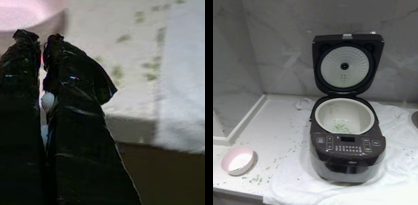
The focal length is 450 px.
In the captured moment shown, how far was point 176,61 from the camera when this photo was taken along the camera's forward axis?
0.45m

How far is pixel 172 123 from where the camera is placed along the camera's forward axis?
15.83 inches

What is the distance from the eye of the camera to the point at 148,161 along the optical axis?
1.650 ft

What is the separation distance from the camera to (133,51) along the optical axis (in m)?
0.45

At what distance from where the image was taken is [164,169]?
52.0cm

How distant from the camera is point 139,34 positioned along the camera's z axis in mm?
472
